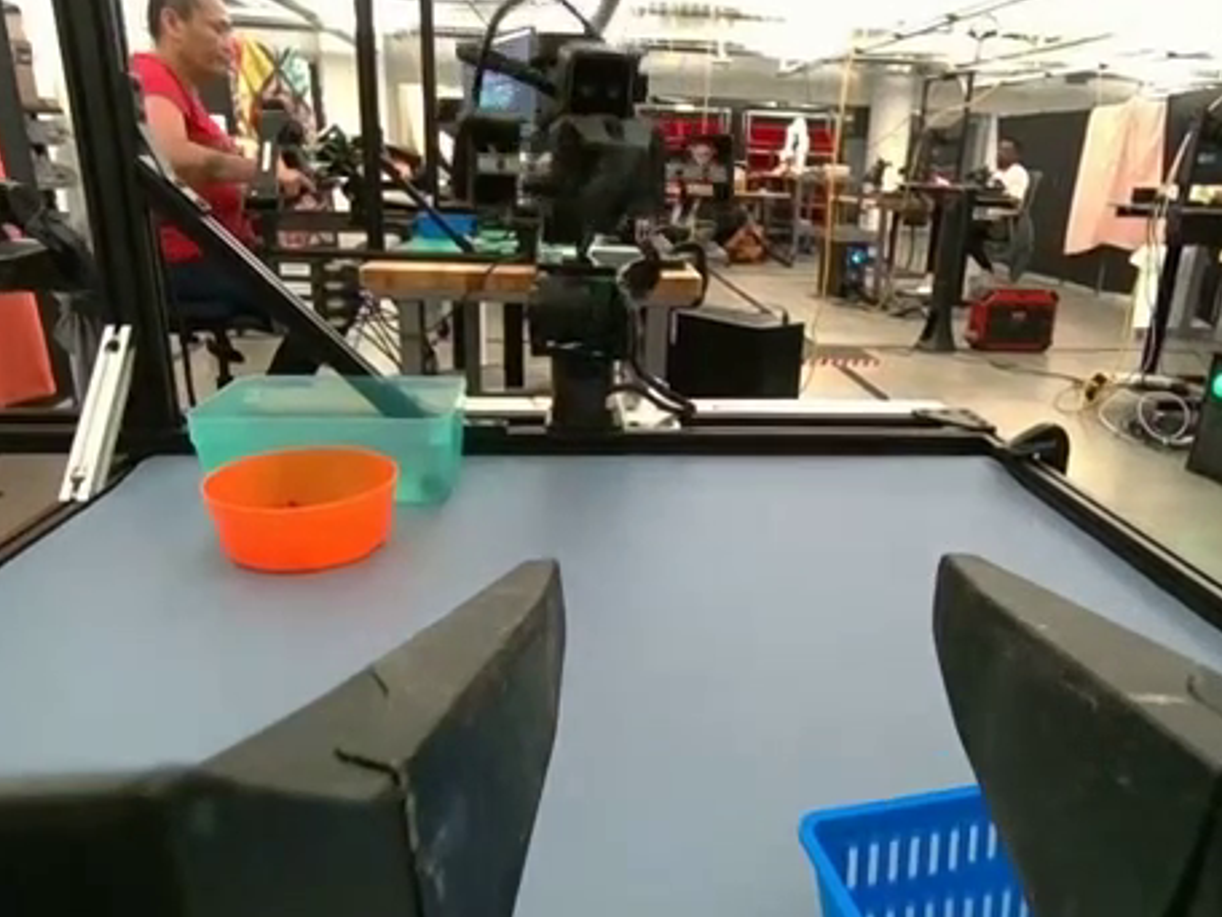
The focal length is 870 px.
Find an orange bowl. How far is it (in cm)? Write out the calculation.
Pixel: (290, 521)
Edges: (210, 510), (392, 510)
Apparent span = 392 - 210 = 182 px
Physical span: about 10.4 cm
Distance from the camera = focal length * physical span / apparent span = 870 * 10.4 / 182 = 49.7 cm
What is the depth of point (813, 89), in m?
4.19
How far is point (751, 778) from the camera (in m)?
0.36
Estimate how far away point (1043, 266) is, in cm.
434.1
